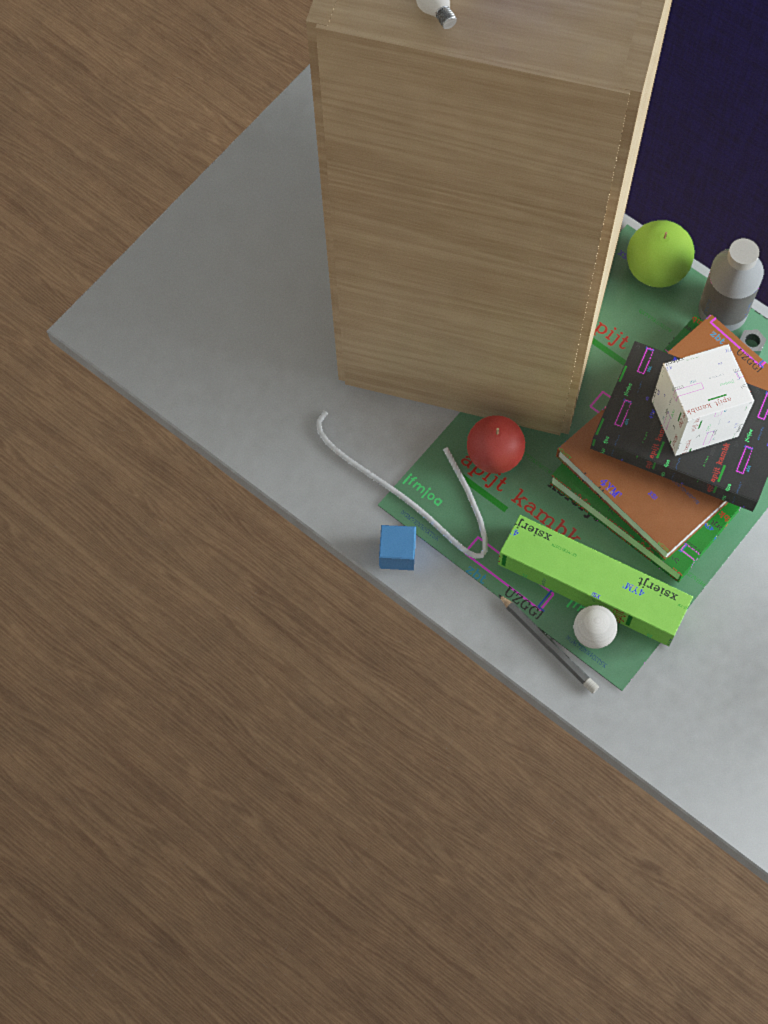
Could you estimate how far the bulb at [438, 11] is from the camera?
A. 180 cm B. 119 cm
B
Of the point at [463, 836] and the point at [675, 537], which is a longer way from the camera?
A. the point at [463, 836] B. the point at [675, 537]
A
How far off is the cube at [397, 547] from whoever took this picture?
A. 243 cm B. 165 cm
B
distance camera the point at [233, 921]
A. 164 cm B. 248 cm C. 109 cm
B
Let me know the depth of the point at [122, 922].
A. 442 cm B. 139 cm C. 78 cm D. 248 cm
D
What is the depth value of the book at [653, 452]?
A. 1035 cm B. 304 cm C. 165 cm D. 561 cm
C
